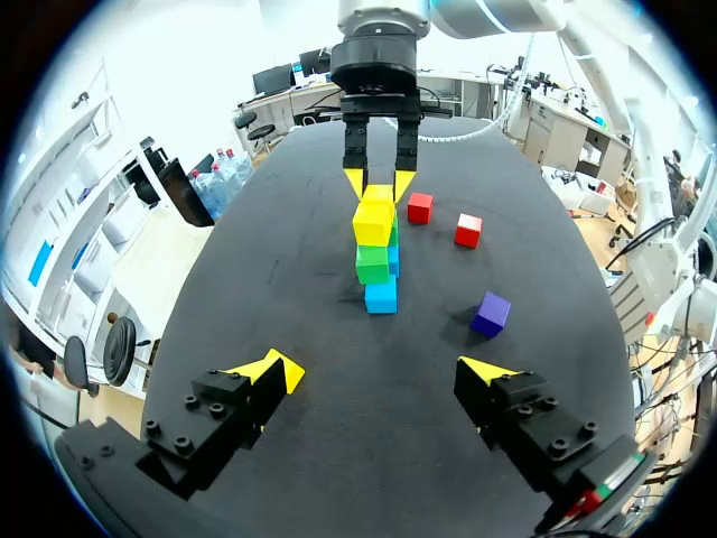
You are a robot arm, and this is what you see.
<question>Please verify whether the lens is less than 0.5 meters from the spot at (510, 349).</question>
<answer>Yes</answer>
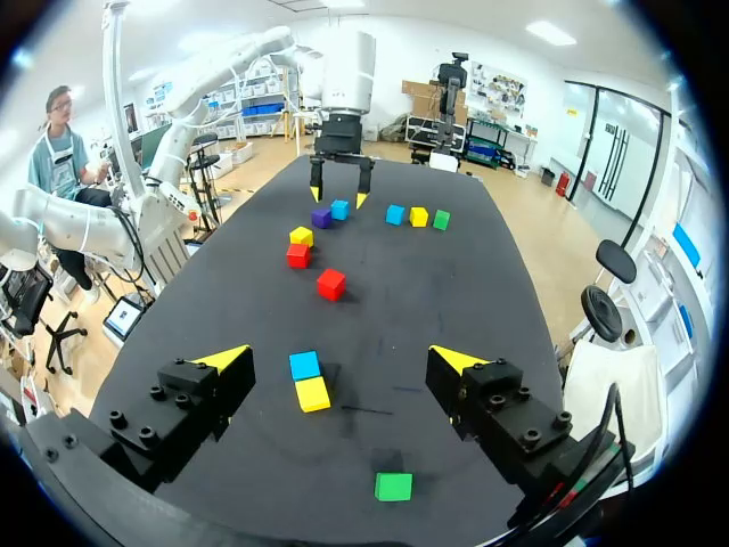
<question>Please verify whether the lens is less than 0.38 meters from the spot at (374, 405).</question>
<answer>Yes</answer>
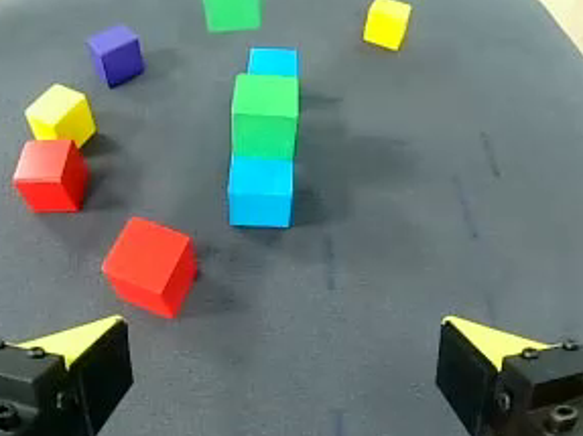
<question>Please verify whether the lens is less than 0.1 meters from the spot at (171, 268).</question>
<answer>No</answer>
